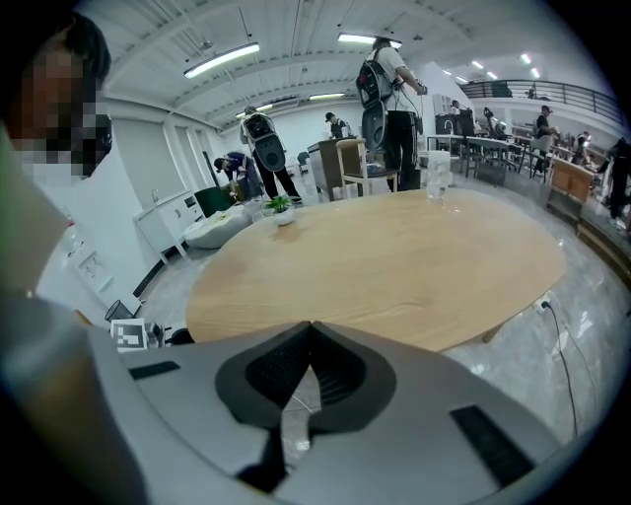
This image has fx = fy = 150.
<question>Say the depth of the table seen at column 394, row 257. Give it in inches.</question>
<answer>Around 9.4 in</answer>
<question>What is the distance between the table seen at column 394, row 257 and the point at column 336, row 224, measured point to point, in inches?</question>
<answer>Around 7.2 in</answer>
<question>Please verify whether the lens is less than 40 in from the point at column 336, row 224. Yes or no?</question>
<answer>Yes</answer>
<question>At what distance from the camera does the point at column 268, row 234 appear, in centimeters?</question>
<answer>Around 43.0 cm</answer>
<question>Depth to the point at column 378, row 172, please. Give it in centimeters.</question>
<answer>Around 103.8 cm</answer>
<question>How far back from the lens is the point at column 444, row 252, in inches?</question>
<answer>Around 8.6 in</answer>
